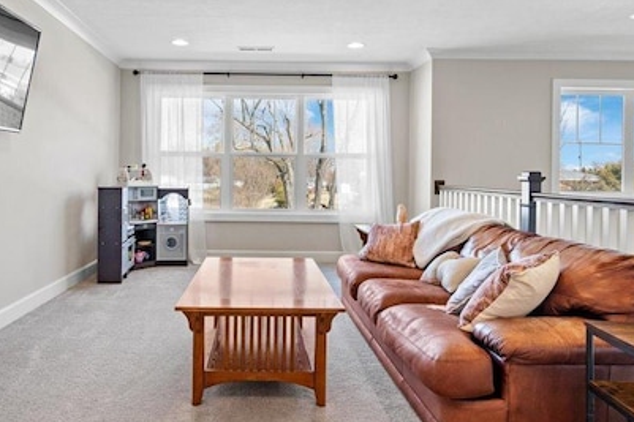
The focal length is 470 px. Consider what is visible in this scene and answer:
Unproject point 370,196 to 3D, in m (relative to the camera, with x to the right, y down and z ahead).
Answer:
(0.63, -0.19, 5.83)

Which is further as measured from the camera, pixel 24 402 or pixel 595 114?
pixel 595 114

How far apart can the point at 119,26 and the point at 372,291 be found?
324 centimetres

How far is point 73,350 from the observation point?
9.33 ft

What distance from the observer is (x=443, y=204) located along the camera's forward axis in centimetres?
515

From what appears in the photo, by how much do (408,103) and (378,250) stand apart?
8.82ft

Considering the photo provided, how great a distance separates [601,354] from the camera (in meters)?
1.97

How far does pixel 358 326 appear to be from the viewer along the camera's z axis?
344 centimetres

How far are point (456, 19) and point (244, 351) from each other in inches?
129

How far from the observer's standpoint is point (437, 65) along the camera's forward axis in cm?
515

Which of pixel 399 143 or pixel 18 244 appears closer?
pixel 18 244

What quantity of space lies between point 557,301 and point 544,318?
11cm

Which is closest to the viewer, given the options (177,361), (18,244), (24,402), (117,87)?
(24,402)

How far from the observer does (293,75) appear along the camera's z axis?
18.6ft

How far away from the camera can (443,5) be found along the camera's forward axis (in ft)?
12.2

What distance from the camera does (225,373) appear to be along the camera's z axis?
2.29 m

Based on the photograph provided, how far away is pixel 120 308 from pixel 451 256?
253cm

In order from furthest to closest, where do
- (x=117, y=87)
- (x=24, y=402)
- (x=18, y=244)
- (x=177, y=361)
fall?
(x=117, y=87) > (x=18, y=244) > (x=177, y=361) > (x=24, y=402)

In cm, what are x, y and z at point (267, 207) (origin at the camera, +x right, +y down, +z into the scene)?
(-64, -5, 588)

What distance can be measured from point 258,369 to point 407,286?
1.17m

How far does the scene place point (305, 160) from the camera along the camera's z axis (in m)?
5.88

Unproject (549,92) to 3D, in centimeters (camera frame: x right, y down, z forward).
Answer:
(252, -132, 534)

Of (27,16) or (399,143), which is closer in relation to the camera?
(27,16)
